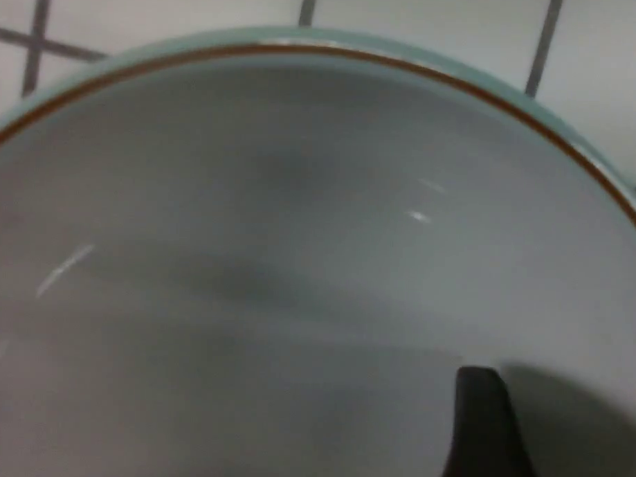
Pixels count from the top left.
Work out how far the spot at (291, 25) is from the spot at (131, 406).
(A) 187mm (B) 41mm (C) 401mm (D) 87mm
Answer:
D
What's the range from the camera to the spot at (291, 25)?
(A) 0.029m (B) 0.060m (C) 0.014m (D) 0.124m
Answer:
D
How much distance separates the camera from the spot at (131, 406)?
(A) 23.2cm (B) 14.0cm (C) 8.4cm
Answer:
B
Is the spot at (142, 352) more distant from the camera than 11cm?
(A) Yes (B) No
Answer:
A
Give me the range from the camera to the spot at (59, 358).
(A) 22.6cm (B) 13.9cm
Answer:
B
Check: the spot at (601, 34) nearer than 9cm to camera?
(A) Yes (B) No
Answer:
B
